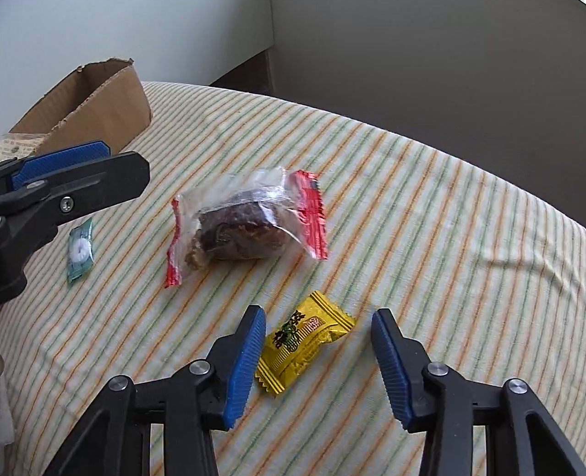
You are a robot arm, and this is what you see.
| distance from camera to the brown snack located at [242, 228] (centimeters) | 12.4 |
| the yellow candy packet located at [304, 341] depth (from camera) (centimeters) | 11.1 |
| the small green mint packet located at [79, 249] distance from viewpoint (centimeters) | 15.2 |
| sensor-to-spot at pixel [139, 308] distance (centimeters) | 13.4 |
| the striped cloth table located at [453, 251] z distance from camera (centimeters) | 13.4 |
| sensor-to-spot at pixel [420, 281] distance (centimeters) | 12.8 |
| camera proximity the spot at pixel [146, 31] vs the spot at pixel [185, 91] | spot at pixel [185, 91] |
